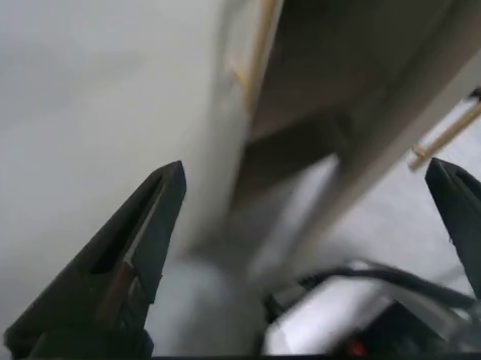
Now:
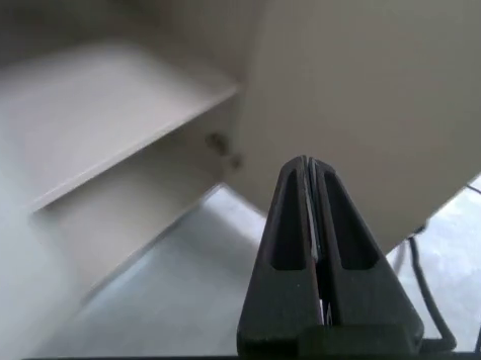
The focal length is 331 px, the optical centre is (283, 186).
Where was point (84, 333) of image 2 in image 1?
[207, 244]
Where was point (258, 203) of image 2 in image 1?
[362, 179]
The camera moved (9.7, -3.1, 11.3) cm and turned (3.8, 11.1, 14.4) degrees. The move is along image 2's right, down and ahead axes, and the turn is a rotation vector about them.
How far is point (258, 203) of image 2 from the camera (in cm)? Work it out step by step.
In image 1: (362, 179)
Lens distortion: small
Without the rotation = (362, 179) rotated by (-3.8, -11.1, -14.4) degrees = (296, 190)
Disparity in x = 296 - 258 = 38 px
Pixels from centre = 296 - 283 = 13 px
Depth = (focal length * move right - pixels from centre * move ahead) / disparity = (331 * 9.7 - 13 * 11.3) / 38 = (3210.7 - 146.9) / 38 = 3063.8 / 38 = 80.6 cm
